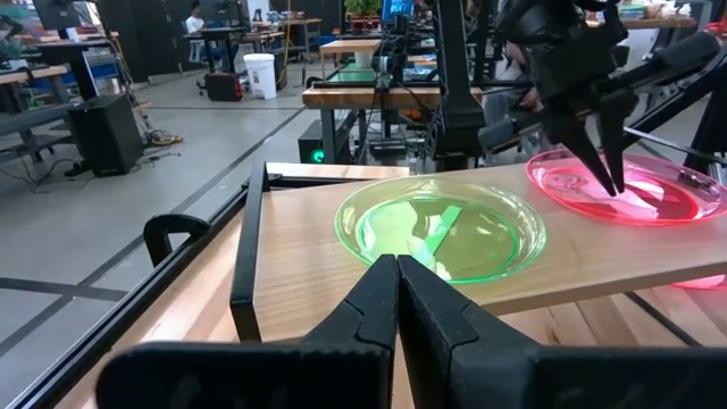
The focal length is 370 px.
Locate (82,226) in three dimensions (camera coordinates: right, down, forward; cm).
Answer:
(-183.8, 12.3, 235.8)

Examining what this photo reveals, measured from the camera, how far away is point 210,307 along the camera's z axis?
43.9 cm

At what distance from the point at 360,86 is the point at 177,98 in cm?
453.9

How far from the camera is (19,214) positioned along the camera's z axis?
252.9 centimetres

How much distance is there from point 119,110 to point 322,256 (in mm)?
3651

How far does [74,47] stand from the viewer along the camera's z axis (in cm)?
346.0

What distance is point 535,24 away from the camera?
1.054 ft

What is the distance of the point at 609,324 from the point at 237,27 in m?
5.760

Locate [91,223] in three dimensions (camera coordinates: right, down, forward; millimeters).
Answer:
(-1809, 103, 2399)

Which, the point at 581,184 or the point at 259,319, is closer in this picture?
the point at 259,319

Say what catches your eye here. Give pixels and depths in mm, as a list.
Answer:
- pink plate (648, 199): 321 mm

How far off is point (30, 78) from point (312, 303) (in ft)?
11.681

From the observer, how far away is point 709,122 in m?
0.508

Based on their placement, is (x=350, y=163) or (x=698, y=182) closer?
(x=698, y=182)

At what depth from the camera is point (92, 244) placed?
216.3cm

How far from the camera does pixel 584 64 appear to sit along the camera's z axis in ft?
0.974

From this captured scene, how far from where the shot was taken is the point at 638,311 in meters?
0.407

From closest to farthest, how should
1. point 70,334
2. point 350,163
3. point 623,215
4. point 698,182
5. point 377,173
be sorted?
1. point 623,215
2. point 698,182
3. point 377,173
4. point 70,334
5. point 350,163
